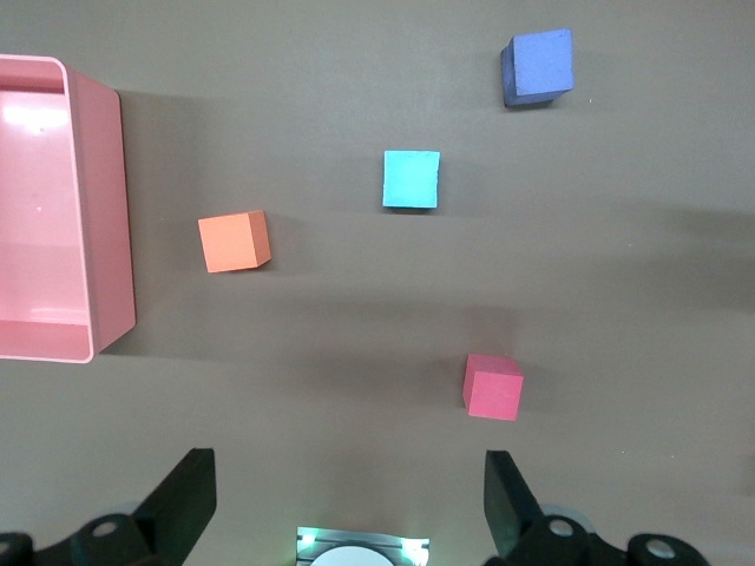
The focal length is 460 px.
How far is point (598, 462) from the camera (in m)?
0.62
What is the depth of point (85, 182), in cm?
48.5
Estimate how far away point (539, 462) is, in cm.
62.8
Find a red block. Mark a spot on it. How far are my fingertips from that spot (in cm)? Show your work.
Where the fingertips would meet: pixel (352, 460), depth ≈ 16.4 cm
Red block: pixel (493, 380), depth ≈ 54.7 cm
Ahead = object depth - fingertip depth = 54.7 - 16.4 = 38.3 cm
Right of the fingertips ≈ 14.5 cm
Down from the fingertips ≈ 4.8 cm
Total distance = √(ahead² + right² + down²) = √(38.3² + 14.5² + 4.8²) = 41.2 cm
